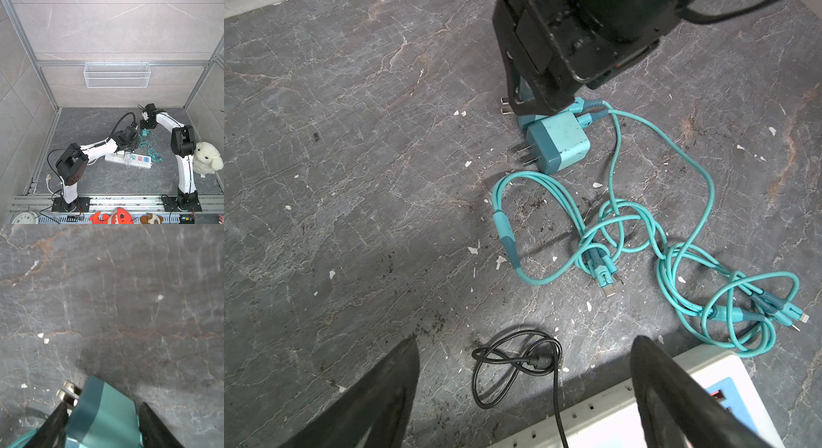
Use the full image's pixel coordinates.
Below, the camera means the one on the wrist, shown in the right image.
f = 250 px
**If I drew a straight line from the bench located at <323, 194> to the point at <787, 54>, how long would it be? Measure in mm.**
526 millimetres

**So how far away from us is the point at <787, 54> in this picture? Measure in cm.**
28.9 centimetres

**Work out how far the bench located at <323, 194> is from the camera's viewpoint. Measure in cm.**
21.8 centimetres

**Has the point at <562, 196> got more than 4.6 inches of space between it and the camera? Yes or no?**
Yes

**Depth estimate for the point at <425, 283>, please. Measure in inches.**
8.1 inches

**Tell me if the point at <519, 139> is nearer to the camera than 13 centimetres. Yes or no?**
No

